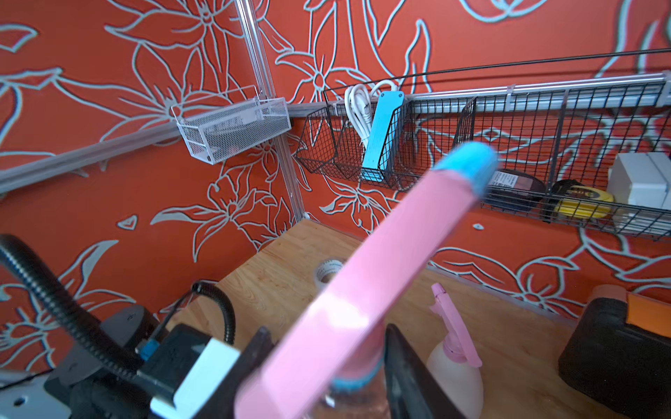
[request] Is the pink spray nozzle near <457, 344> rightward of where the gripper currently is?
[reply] yes
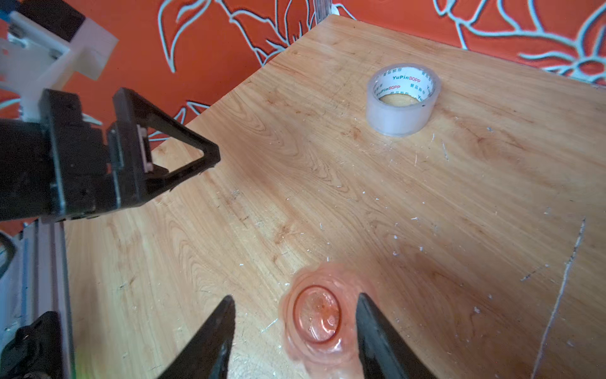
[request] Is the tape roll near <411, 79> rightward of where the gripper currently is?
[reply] yes
